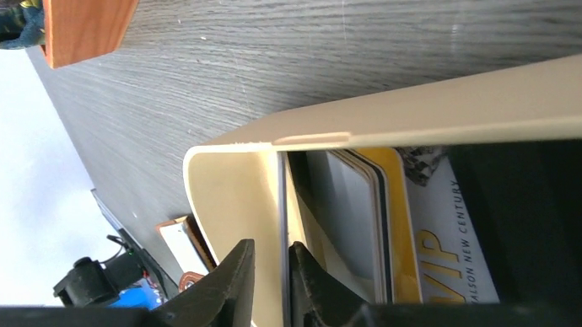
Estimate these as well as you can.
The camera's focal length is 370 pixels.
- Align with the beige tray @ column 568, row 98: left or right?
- Right.
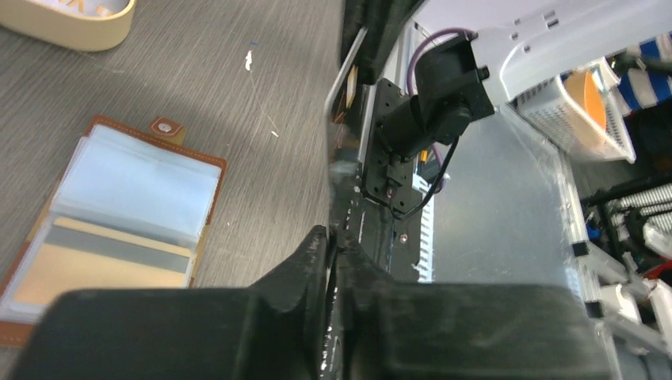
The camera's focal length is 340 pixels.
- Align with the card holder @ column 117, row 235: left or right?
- Left.
